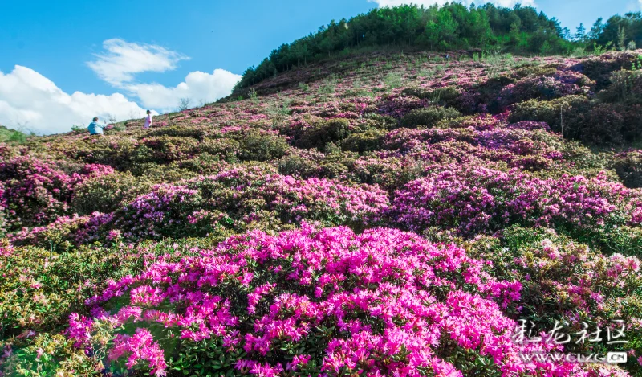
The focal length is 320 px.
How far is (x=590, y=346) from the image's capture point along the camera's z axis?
2.89 meters

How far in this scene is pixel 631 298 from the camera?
10.6 feet

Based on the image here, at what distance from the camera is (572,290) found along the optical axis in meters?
3.38

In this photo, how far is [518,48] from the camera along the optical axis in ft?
154

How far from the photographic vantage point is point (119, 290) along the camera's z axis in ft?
11.3

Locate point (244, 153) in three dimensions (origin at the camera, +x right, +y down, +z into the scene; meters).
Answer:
(-2.89, -1.33, 11.93)

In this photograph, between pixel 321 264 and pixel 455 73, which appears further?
pixel 455 73

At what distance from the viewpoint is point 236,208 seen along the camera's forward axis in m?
6.93

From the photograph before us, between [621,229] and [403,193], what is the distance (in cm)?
373

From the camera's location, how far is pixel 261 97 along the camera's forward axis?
31.7 m

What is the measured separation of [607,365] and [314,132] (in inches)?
460

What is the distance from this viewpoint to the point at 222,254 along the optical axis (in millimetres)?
4062

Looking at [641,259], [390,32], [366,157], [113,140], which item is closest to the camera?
[641,259]

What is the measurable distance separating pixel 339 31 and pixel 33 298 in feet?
228

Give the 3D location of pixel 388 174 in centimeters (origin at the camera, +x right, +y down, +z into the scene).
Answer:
(183, -40, 866)

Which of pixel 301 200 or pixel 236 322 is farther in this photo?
pixel 301 200

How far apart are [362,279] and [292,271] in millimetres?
782

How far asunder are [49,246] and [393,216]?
22.8 feet

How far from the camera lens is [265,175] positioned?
809cm

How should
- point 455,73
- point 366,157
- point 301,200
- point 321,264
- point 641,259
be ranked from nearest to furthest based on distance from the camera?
point 321,264
point 641,259
point 301,200
point 366,157
point 455,73

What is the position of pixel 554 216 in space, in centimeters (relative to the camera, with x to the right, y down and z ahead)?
(411, 49, 555)

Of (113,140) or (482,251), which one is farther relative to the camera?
(113,140)

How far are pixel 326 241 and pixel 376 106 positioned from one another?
1396cm
